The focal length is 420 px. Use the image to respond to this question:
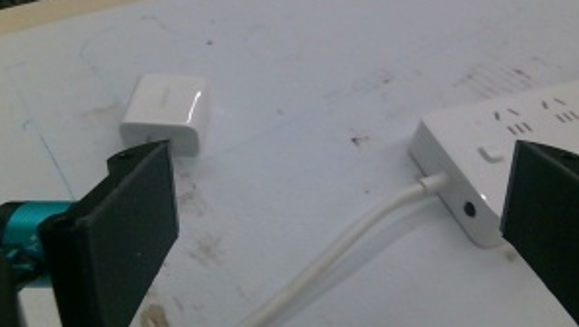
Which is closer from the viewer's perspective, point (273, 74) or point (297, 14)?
point (273, 74)

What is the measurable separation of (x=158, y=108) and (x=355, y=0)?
25.5cm

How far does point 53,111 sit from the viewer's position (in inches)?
11.46

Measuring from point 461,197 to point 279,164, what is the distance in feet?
0.365

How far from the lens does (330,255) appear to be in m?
0.222

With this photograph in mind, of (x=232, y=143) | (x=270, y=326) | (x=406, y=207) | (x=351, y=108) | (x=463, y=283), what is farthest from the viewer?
(x=351, y=108)

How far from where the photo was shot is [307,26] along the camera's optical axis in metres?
0.385

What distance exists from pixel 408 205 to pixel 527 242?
16.7 centimetres

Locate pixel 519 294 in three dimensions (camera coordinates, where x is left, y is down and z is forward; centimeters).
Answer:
(-12.3, 7.0, 22.2)

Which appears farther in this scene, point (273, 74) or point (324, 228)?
point (273, 74)

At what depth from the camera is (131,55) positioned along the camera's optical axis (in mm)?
338

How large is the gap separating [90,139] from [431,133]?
216 millimetres

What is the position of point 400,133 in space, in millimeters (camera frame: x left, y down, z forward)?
(-79, -22, 298)

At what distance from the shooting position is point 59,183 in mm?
251

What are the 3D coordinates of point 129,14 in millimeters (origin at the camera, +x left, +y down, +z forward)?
(142, -133, 380)

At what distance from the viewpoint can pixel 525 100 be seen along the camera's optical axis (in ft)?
0.938

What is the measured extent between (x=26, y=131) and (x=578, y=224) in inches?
11.92

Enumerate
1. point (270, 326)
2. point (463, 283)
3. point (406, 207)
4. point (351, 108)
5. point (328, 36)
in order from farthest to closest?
point (328, 36) → point (351, 108) → point (406, 207) → point (463, 283) → point (270, 326)

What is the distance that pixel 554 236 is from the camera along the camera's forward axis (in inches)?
3.28

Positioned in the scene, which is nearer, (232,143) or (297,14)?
(232,143)

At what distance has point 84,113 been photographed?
0.292 m

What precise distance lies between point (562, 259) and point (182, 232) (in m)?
0.191

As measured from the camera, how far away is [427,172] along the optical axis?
26.7cm
